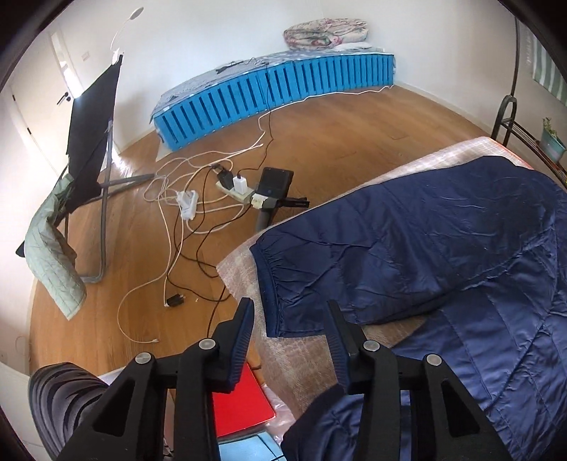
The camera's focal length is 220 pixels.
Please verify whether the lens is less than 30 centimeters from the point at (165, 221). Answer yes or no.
No
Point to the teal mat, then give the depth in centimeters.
I can't tell, because I don't see any teal mat.
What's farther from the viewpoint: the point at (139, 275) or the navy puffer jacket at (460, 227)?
The point at (139, 275) is deeper.
